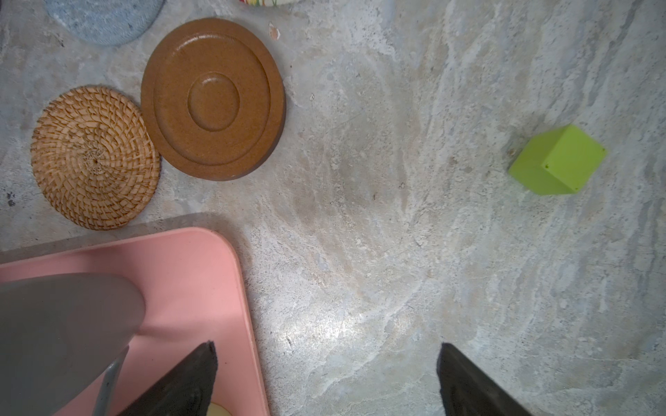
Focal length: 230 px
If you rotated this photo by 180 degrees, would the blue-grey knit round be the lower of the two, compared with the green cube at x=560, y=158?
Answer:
yes
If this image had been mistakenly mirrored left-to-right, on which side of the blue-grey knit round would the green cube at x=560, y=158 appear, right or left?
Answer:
left
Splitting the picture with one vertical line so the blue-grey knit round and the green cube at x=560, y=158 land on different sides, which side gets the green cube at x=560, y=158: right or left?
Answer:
right
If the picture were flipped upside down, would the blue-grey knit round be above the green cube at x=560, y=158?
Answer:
no
